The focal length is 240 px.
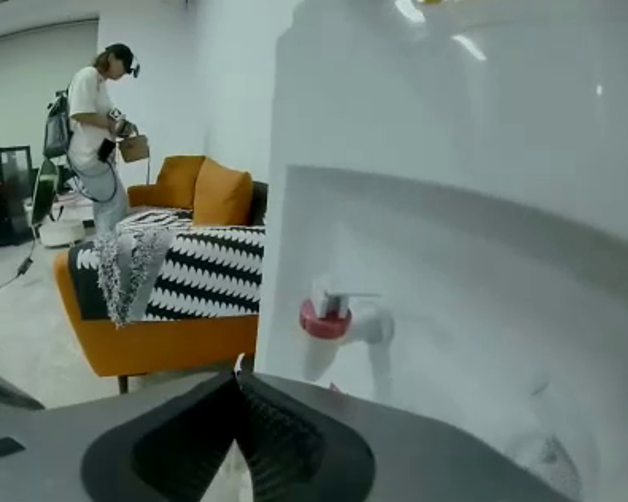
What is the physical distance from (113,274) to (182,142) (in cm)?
239.0

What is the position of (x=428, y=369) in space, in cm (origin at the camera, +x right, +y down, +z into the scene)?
(6.1, 5.8, 11.7)

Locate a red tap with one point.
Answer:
(331, 321)

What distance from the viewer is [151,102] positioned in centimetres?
187.1

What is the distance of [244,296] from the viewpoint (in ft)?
1.79

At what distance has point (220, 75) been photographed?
1.25 m

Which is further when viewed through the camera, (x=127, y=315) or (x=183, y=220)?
(x=183, y=220)

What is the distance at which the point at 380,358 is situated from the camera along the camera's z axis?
14.1cm

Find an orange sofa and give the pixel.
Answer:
(151, 340)

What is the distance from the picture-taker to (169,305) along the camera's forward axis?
0.45 metres

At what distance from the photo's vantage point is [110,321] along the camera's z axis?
415mm

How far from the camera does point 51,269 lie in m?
1.10

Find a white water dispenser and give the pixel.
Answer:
[501,208]

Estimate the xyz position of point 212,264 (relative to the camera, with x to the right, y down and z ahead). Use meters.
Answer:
(-0.224, 0.031, 0.502)

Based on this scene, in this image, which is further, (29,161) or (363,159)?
(29,161)

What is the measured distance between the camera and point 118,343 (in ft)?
1.47

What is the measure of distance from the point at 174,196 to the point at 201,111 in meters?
0.81

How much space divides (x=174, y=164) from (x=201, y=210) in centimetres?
109.0

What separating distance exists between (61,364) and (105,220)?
3.217 feet

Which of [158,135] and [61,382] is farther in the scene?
[158,135]
